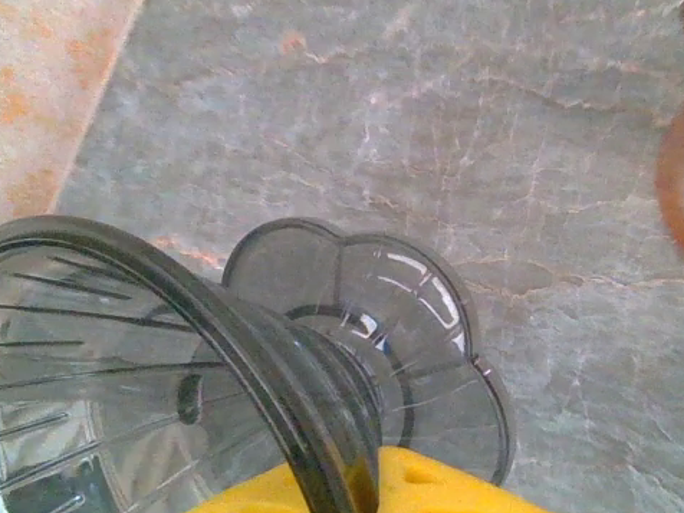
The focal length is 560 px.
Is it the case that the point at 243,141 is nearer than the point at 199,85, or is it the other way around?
the point at 243,141

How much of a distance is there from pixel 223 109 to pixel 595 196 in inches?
9.77

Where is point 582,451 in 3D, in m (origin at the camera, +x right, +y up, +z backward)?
(0.103, -0.084, -0.233)

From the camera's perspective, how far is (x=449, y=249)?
11.04 inches

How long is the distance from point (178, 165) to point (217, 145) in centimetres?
3.7

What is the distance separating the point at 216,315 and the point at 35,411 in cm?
10.2

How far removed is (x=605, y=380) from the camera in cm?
23.2

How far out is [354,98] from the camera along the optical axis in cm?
32.7

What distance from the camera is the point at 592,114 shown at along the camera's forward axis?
253mm

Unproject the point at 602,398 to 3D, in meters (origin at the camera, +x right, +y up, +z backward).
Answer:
(0.111, -0.061, -0.232)

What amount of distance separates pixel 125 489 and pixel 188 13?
36.3 cm

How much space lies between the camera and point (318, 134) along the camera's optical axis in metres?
0.337

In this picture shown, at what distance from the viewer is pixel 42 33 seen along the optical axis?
0.486 metres

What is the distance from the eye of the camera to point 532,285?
25.5cm

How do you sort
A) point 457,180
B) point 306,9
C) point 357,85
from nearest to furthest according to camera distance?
point 457,180, point 357,85, point 306,9

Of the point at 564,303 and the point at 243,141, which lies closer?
the point at 564,303

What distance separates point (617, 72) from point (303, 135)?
175 millimetres

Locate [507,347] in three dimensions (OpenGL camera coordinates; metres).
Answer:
(0.077, -0.042, -0.257)

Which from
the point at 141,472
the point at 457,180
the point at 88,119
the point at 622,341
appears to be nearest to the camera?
the point at 141,472

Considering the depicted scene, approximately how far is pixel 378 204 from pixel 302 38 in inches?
5.04

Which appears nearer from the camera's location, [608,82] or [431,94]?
[608,82]

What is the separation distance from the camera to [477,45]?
0.952 ft

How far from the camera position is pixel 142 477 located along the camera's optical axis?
0.521ft
